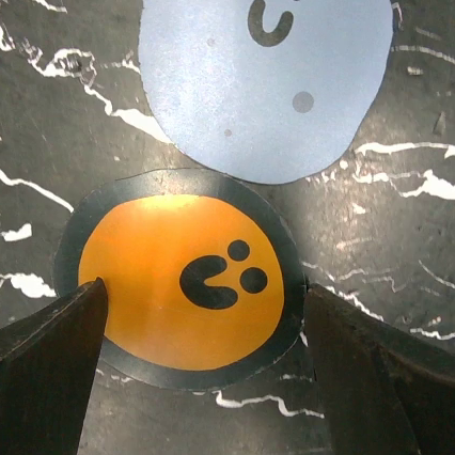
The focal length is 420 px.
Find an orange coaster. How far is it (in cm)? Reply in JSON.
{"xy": [195, 259], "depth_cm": 14.9}
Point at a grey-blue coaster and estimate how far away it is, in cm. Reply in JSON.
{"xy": [264, 71], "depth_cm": 13.9}
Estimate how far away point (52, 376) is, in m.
0.101
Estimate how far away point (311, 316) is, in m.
0.139
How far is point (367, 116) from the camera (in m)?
0.141
